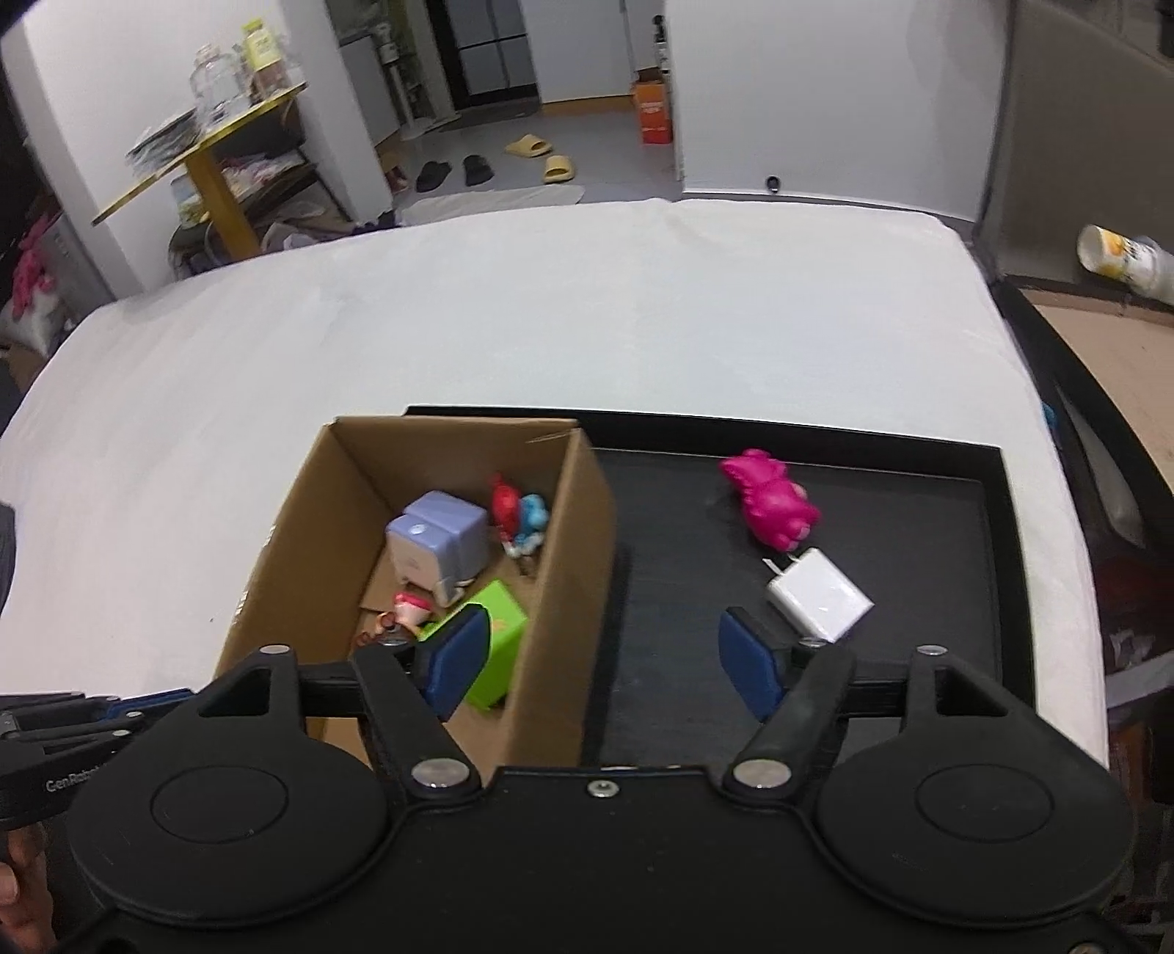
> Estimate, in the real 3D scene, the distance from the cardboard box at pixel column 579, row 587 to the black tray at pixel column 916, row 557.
I'd say 8.0 inches.
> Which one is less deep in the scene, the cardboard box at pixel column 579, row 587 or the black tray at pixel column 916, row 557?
Going with the cardboard box.
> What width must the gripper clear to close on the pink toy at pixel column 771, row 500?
roughly 1.4 inches
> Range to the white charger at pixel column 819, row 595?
It's about 10.6 inches away.
